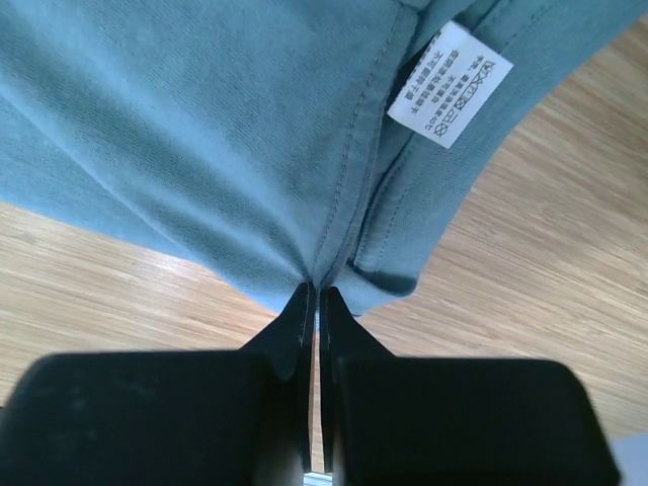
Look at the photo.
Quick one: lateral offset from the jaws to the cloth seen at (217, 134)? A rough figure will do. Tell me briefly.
Probably 1 in left.
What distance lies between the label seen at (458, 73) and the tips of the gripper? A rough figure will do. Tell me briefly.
About 3 in.
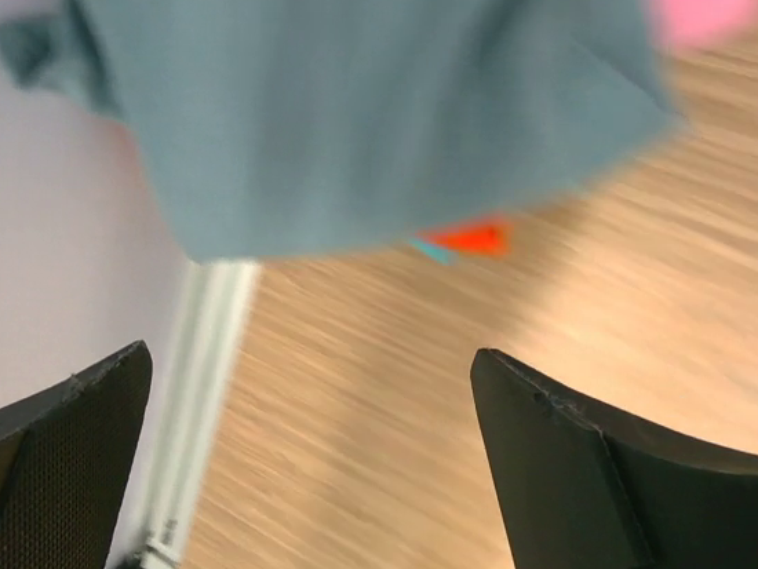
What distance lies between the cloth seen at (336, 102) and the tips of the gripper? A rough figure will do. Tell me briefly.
About 4 in.
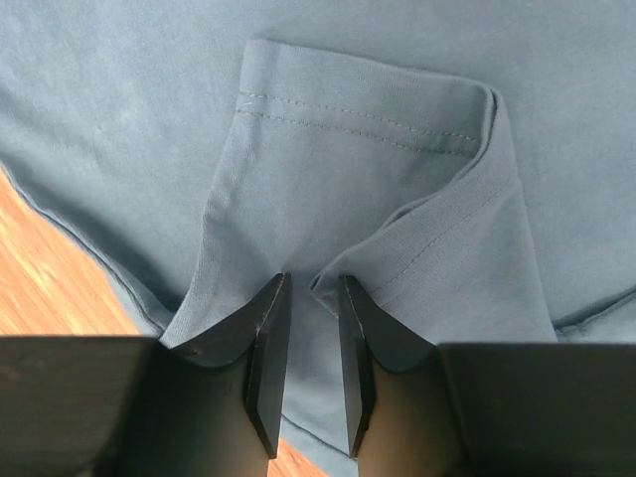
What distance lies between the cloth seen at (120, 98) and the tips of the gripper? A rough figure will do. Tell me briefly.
About 4 in.
